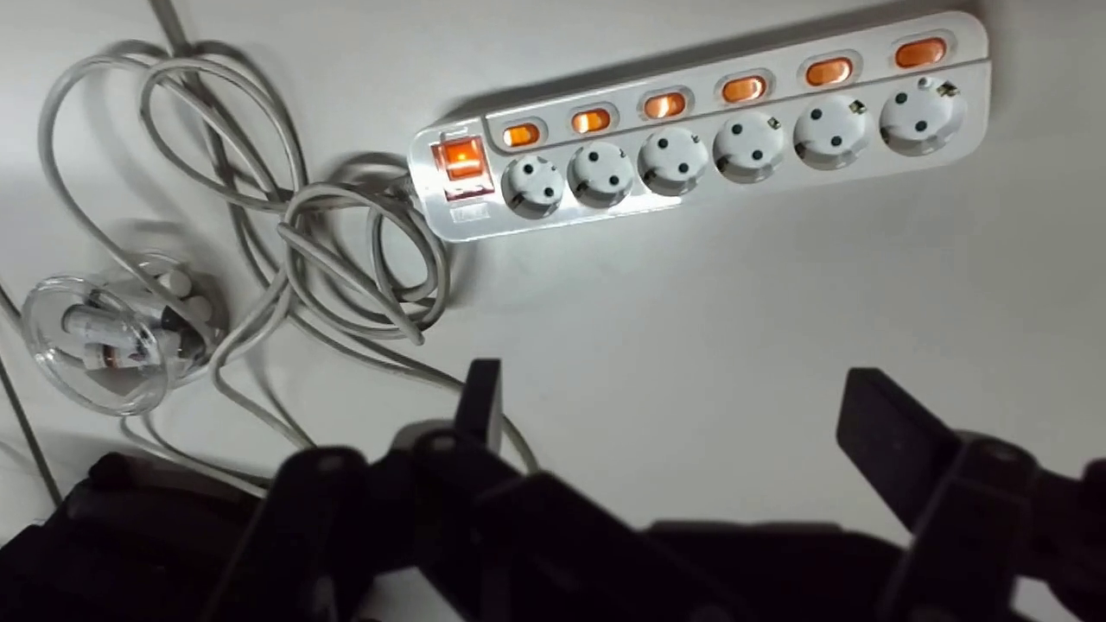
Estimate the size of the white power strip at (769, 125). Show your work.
True size ≈ 31.5 cm
Edge pixels: (421, 201), (989, 78)
Size in pixels = sqrt((989 - 421)^2 + (201 - 78)^2) = 581 px
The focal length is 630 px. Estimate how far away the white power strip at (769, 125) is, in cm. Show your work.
Distance from the camera = focal length * true size / size in pixels = 630 * 31.5 / 581 = 34.2 cm
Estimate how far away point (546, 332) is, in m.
0.477
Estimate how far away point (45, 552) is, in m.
0.595
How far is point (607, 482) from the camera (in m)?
0.531
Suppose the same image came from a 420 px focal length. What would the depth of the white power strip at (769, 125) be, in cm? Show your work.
Distance from the camera = focal length * true size / size in pixels = 420 * 31.5 / 581 = 22.8 cm
